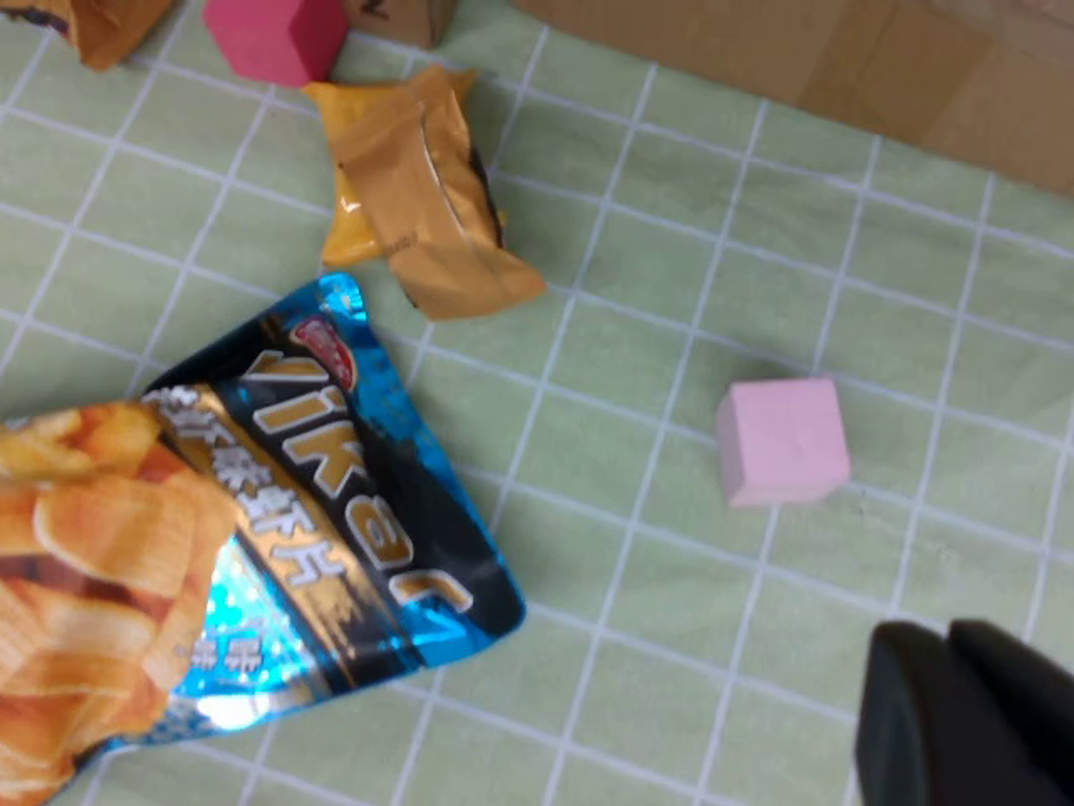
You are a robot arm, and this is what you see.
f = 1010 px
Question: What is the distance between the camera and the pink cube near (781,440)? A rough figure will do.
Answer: The depth is 35 centimeters.

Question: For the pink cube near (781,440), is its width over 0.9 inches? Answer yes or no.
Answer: Yes.

